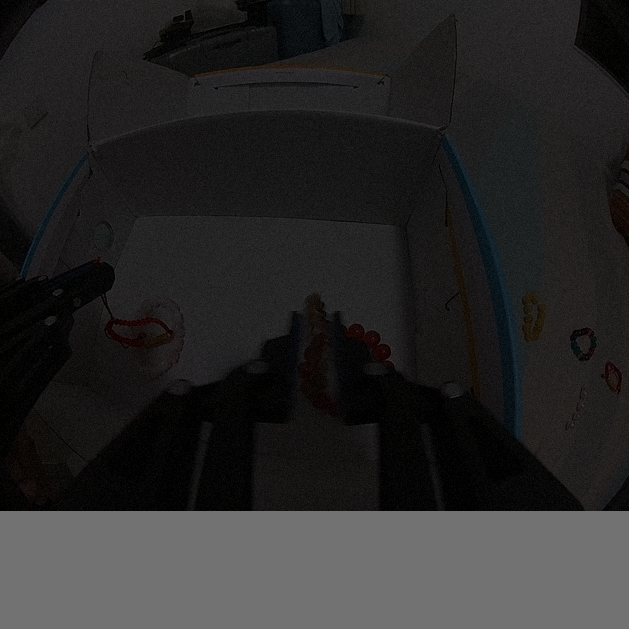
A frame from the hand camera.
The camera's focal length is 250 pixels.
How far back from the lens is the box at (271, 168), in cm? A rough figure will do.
20
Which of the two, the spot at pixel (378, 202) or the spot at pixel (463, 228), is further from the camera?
spot at pixel (378, 202)
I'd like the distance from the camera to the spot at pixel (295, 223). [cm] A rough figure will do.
25
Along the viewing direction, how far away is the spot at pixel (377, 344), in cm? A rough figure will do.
19
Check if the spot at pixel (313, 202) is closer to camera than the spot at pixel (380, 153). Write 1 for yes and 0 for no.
0
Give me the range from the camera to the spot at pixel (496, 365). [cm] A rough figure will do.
8
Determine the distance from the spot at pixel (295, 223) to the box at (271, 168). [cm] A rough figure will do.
7
